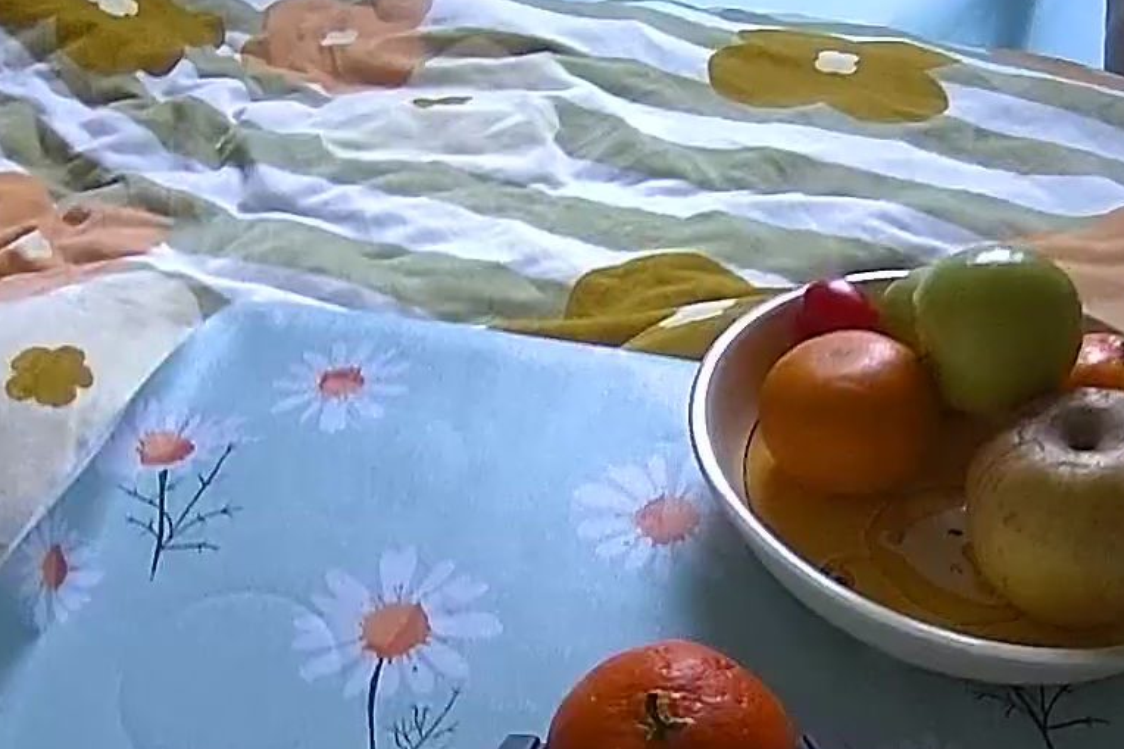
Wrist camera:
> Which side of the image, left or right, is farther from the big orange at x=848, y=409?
Left
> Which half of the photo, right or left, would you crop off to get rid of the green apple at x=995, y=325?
Right
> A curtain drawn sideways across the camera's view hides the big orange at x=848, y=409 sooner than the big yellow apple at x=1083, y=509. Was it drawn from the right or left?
Left
